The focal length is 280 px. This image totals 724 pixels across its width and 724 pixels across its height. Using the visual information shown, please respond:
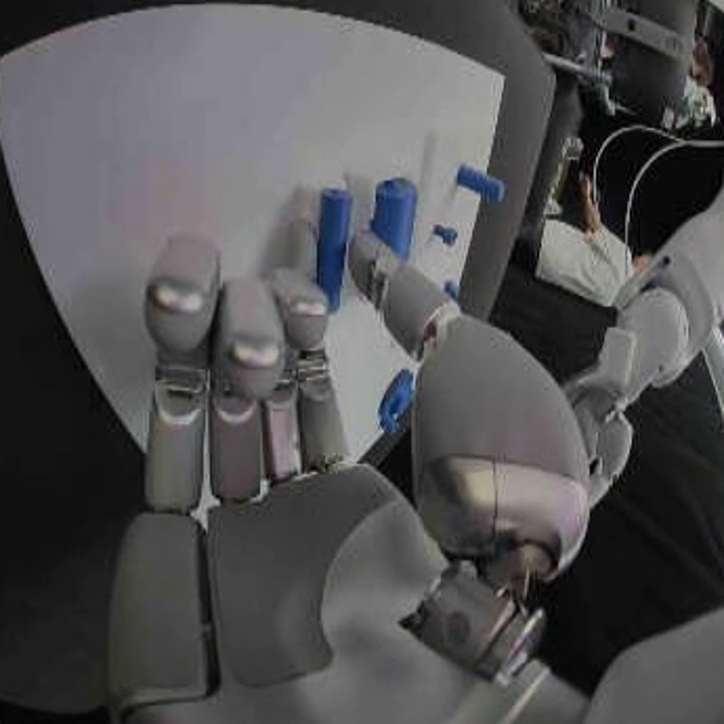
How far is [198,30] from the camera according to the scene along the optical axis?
55mm

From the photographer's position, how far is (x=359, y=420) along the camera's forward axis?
0.31 m

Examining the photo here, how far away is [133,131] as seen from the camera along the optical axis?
5.8 cm

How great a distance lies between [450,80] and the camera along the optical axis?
0.16 meters

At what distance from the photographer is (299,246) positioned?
136mm

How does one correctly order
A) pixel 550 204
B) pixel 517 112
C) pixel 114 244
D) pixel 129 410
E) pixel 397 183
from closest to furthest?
pixel 114 244 → pixel 129 410 → pixel 397 183 → pixel 517 112 → pixel 550 204

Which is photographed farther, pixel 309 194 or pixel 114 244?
pixel 309 194

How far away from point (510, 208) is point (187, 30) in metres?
0.57

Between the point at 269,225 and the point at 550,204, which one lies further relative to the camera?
the point at 550,204

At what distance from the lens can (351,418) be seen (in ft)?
0.96

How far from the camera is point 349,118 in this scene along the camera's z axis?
0.12 meters

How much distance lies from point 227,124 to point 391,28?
10.5cm

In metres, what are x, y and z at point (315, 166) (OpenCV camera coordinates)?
(-0.022, -0.074, 0.119)

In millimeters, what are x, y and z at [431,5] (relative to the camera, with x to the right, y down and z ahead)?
(48, -178, 115)

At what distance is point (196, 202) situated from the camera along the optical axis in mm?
87

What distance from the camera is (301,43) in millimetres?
81

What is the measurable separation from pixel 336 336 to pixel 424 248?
106 millimetres

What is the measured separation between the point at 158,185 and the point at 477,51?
0.854 feet

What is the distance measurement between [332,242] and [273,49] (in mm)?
76

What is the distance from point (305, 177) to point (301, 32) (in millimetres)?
54

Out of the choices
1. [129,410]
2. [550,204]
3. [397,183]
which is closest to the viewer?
[129,410]

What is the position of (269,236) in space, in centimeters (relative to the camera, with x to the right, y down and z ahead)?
(-4.3, -4.6, 12.0)

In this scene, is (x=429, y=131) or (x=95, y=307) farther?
(x=429, y=131)
